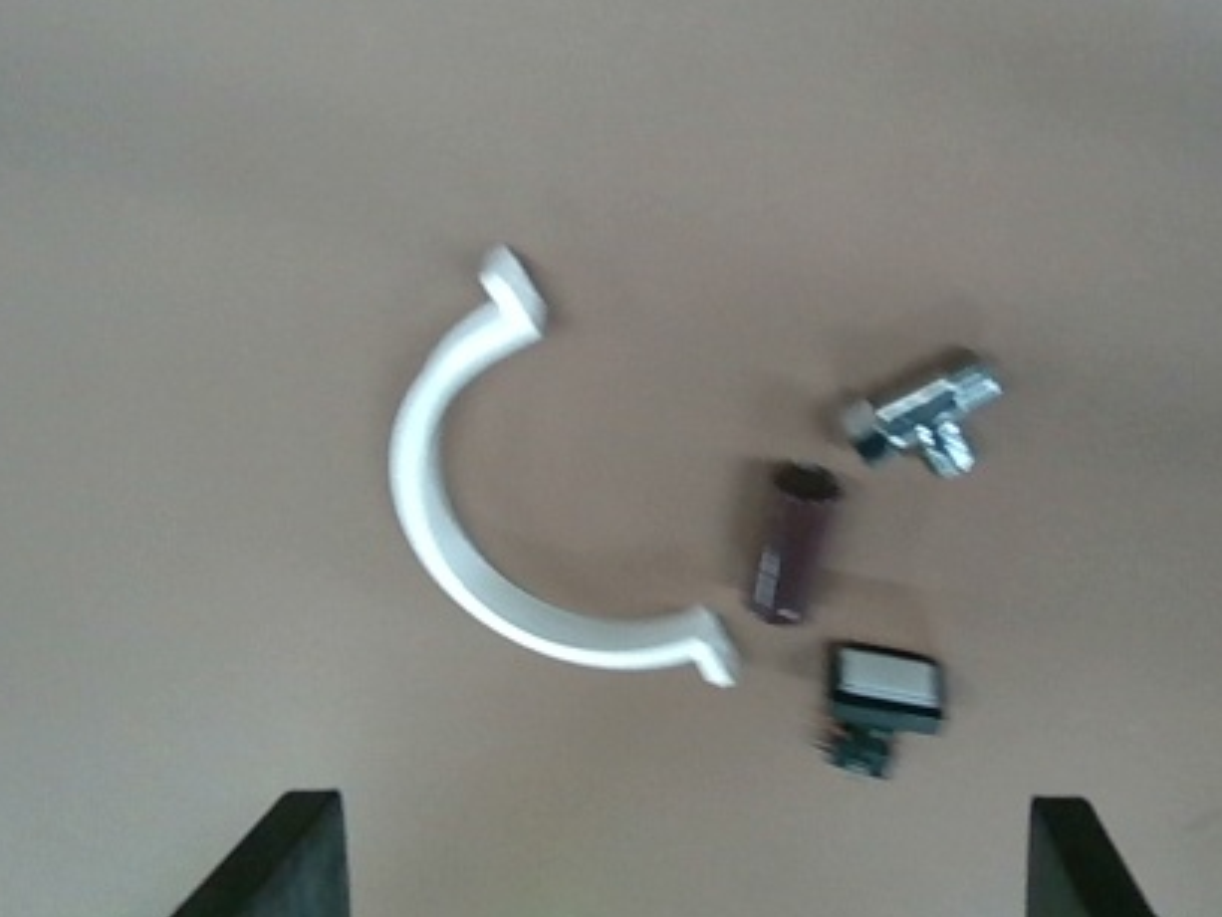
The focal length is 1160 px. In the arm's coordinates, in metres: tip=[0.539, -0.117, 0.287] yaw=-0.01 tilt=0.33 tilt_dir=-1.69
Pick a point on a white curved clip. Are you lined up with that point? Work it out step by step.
White curved clip: pixel (506, 321)
Going straight down, the gripper lands at: (755, 269)
Gap right in the image ≈ -0.091 m
Gap up in the image ≈ -0.012 m
Image right, in the arm's axes = (cos(yaw), sin(yaw)) = (cos(-0.01), sin(-0.01)) = (1.000, -0.010)
Image up, in the arm's axes = (-sin(yaw), cos(yaw)) = (0.010, 1.000)
Move = gap right × image right + gap up × image up = -0.091 × (1.000, -0.010) + (-0.012) × (0.010, 1.000) = (-0.091, -0.011) m
Target = tip + move = (0.539, -0.117) + (-0.091, -0.011) = (0.448, -0.128) m
Length of the move = √((-0.091)² + (-0.011)²) = 0.092 m
Lined up (within 0.02 m)? 0.092 ≥ 0.02, so no
